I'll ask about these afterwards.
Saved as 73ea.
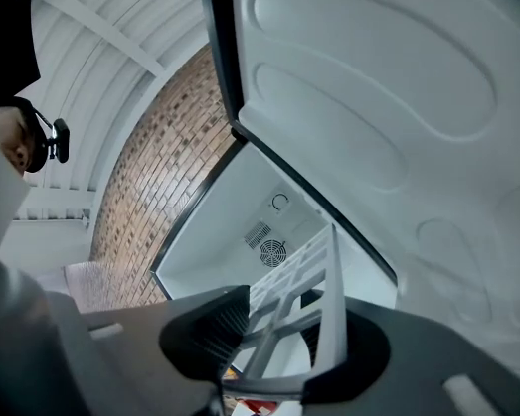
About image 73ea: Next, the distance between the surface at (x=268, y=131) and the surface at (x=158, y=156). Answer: 96.3 centimetres
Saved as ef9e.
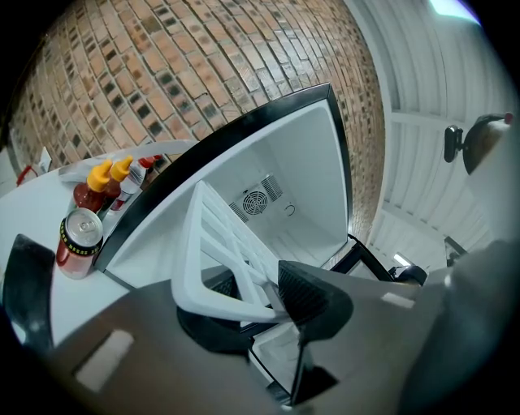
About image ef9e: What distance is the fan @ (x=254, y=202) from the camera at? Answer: 37.8 centimetres
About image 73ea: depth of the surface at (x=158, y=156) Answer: 82.4 centimetres
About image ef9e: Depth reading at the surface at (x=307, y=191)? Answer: 33.9 centimetres
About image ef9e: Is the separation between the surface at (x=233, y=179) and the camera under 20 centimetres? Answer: No
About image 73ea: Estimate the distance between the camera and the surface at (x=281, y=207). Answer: 42.2 centimetres
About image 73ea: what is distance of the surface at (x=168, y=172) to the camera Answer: 78.3 centimetres
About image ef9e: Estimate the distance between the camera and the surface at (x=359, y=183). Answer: 88.5 centimetres
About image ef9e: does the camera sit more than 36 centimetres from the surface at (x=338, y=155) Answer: No
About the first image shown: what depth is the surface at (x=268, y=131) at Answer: 13.9 centimetres
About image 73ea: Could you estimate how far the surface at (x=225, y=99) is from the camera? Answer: 15.2 centimetres
